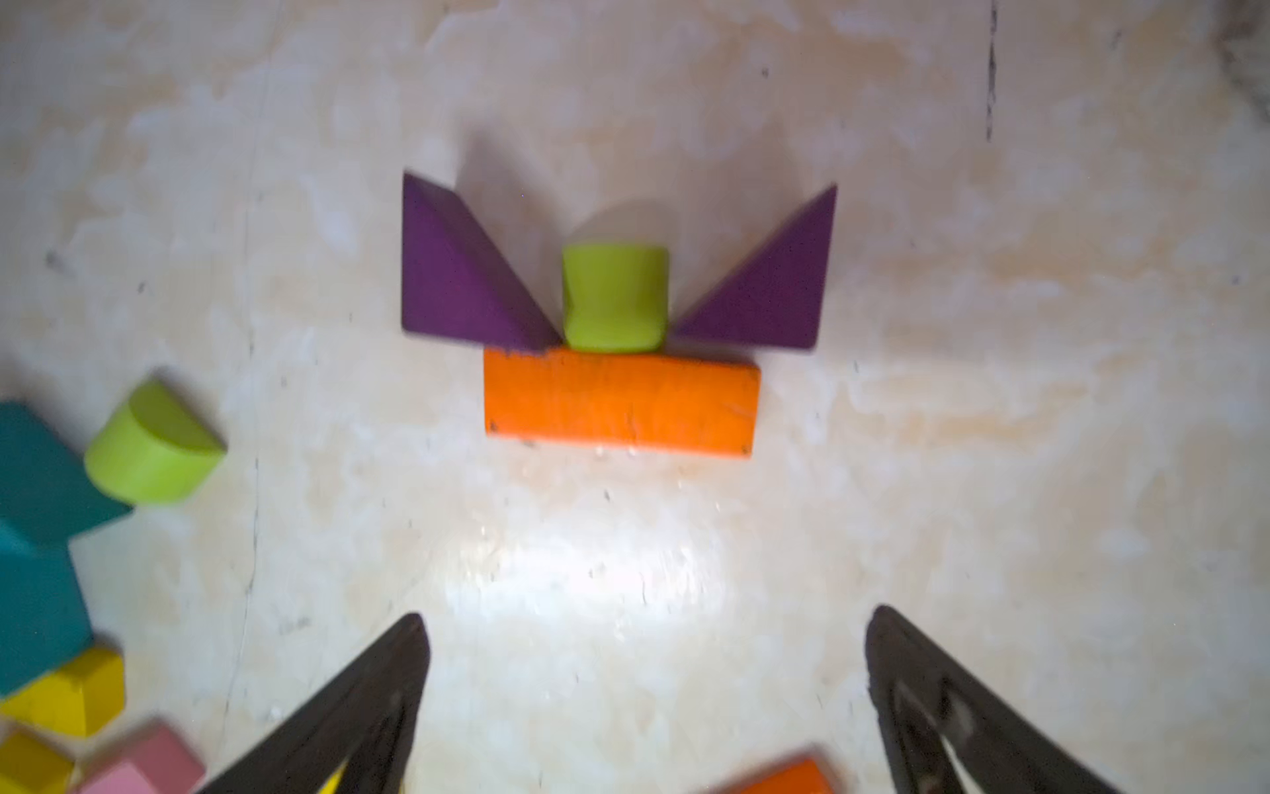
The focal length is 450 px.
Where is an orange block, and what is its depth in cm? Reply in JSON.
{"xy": [562, 395], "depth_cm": 14.5}
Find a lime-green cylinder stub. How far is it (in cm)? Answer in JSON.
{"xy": [152, 453], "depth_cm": 15.6}
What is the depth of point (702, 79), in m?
0.138
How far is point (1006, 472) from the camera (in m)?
0.156
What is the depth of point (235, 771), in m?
0.061
